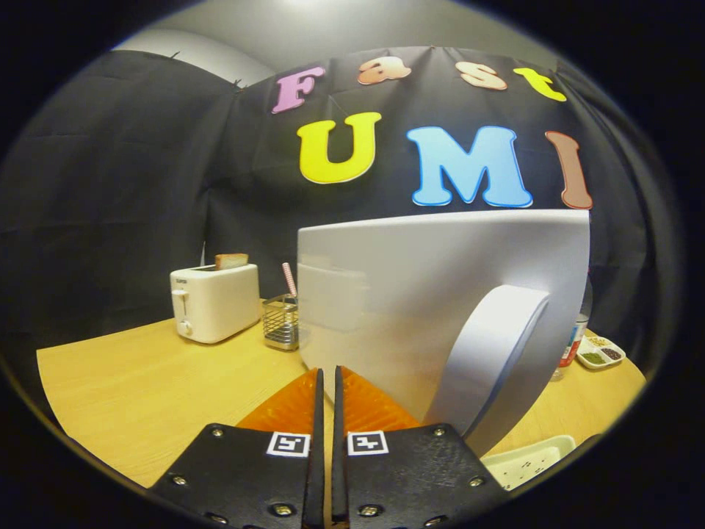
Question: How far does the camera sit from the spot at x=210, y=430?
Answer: Around 5.6 cm.

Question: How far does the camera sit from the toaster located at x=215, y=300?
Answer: Around 41.7 cm.

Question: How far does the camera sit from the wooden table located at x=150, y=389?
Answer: Around 21.3 cm.

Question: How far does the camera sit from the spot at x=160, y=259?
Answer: Around 72.8 cm.

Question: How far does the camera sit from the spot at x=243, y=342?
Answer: Around 44.3 cm.

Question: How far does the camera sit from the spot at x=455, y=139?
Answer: Around 57.2 cm.

